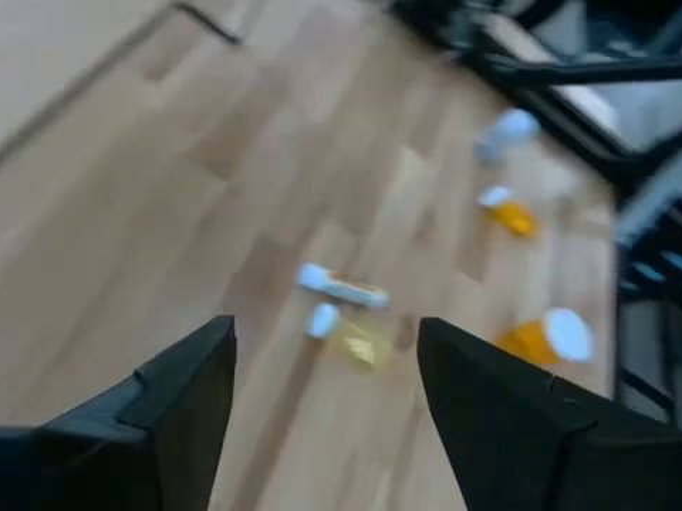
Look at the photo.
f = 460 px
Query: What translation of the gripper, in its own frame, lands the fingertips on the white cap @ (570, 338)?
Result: 22.3 cm right; 13.9 cm down; 24.4 cm forward
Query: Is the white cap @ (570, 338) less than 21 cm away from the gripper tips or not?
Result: no
